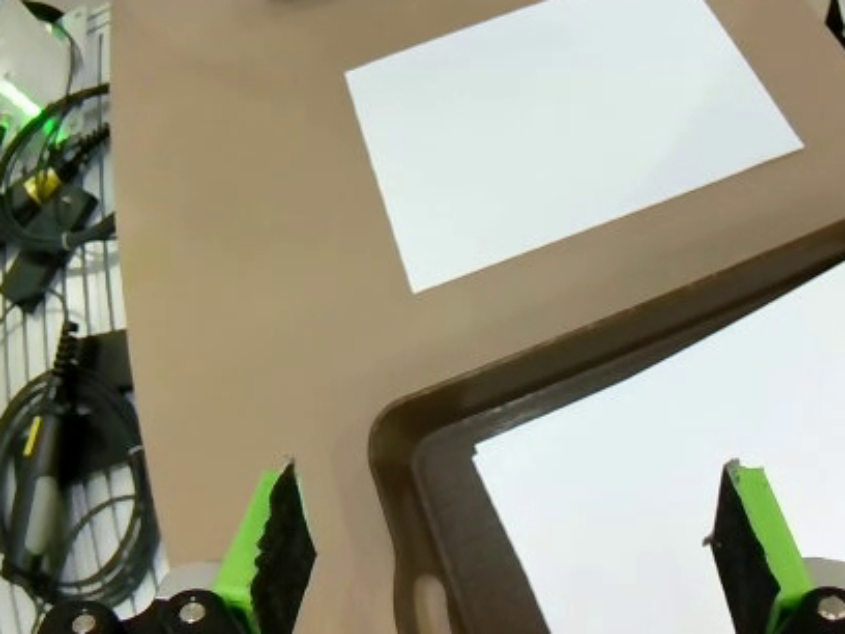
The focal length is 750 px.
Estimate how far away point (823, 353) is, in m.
0.438
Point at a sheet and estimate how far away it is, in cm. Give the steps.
Pixel: (578, 110)
Edge pixels: (380, 182), (740, 53)
Size in the image = sqrt((740 - 380)^2 + (182 - 53)^2) = 382 px
Real size: about 29.5 cm
Depth = focal length * real size / size in the image = 750 * 29.5 / 382 = 57.9 cm
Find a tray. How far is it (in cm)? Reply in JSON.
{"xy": [450, 537], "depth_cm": 42.1}
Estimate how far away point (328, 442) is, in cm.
46.2
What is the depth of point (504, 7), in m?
0.600
